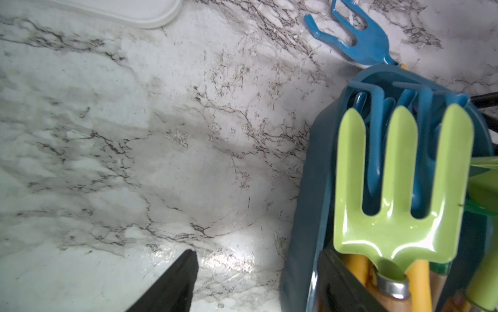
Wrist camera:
<question>in gripper frame, up/down to the yellow handle at x=417, y=274? Use centimetres. Tell me briefly.</question>
<answer>Roughly 3.6 centimeters down.</answer>
<question>How much distance separates the camera from the yellow handle at x=417, y=274? Use centimetres. Tell me briefly.</question>
<answer>12.4 centimeters, roughly.</answer>
<question>Sideways distance, fingertips to the yellow handle at x=417, y=274? Use centimetres. Tell me briefly.</question>
<answer>Something like 11.6 centimeters right.</answer>
